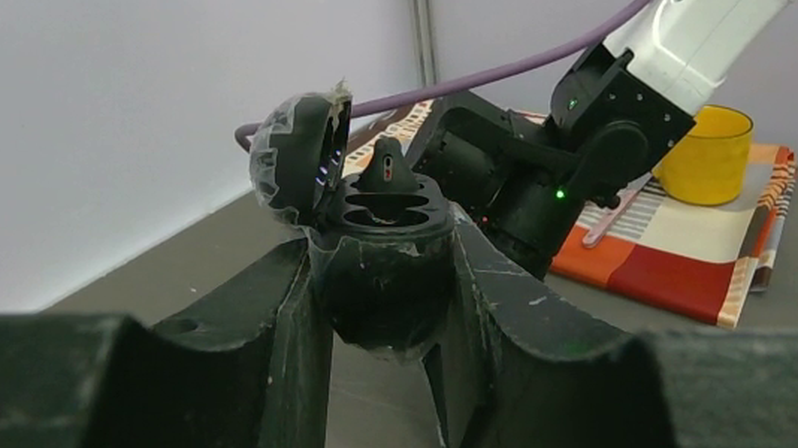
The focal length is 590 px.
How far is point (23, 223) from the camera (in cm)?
63.0
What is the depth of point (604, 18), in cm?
84.3
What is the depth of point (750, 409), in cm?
3.1
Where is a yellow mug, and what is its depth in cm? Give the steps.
Pixel: (701, 170)
Edge pixels: (683, 200), (746, 116)
Size in the image = √((746 - 683)² + (200 - 116)²) = 105 px
Physical size ≈ 11.1 cm
Depth = focal length × physical size / size in the image = 590 × 11.1 / 105 = 62.4 cm
